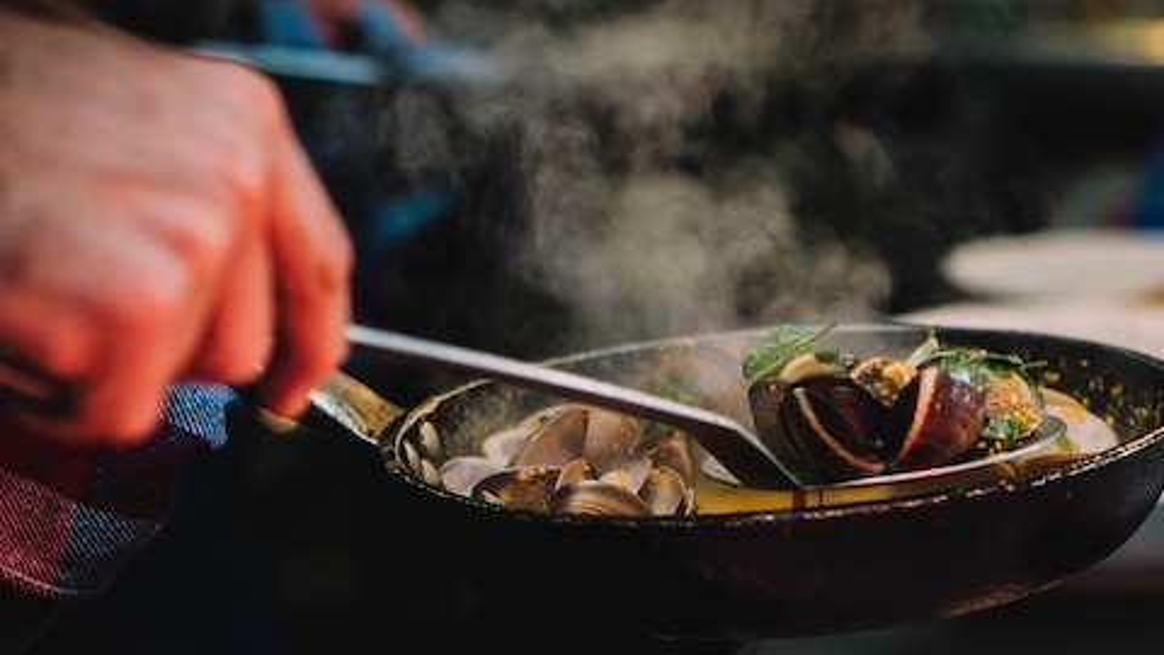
Input: Find the distance between the metal spoon and the camera.
1: 162.0 centimeters 2: 80.4 centimeters 3: 658.0 centimeters 4: 326.5 centimeters
Output: 2
Input: What's nearer the camera in this picture, the point at (1143, 629) or the frying pan seen at (796, 539)?
1: the frying pan seen at (796, 539) 2: the point at (1143, 629)
Output: 1
Input: I want to know how far the point at (69, 505) is from the camera.
1: 95.0 centimeters 2: 202.5 centimeters
Output: 1
Input: Need depth of the point at (236, 112) from the camera.
1: 38.4 centimeters 2: 20.4 centimeters 3: 72.5 centimeters
Output: 3
Input: Based on this photo, what's the distance between the frying pan seen at (796, 539) and the metal spoon seen at (595, 391)?
1: 13.9 centimeters 2: 7.6 centimeters
Output: 2
Input: Can you tell how far the point at (93, 299) is from the camera?
1: 202.9 centimeters 2: 97.6 centimeters 3: 67.7 centimeters 4: 140.7 centimeters
Output: 3
